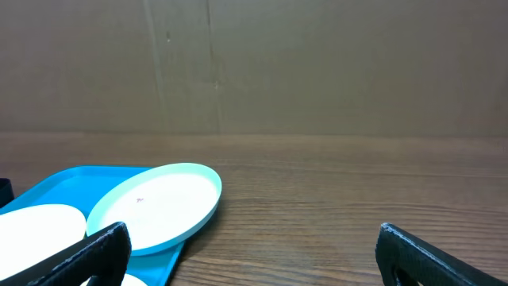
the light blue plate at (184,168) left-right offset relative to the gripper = Left by 0.116 m.
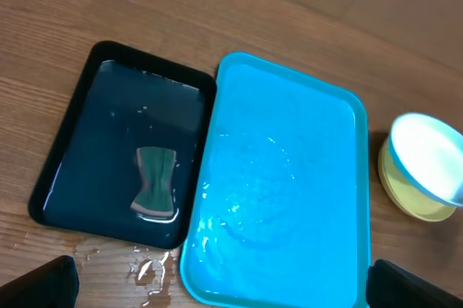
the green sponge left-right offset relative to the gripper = Left by 0.092 m.
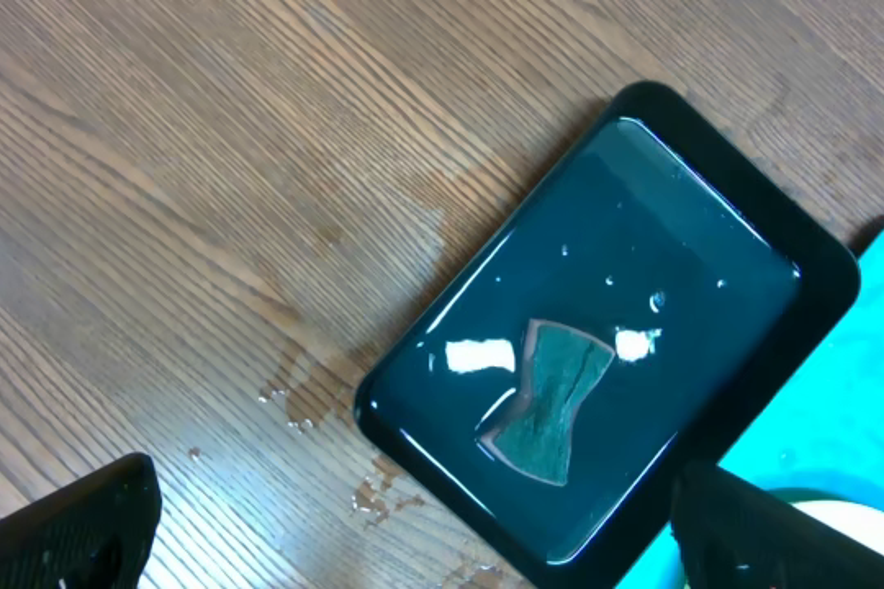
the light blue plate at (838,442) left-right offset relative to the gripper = Right by 0.276 m.
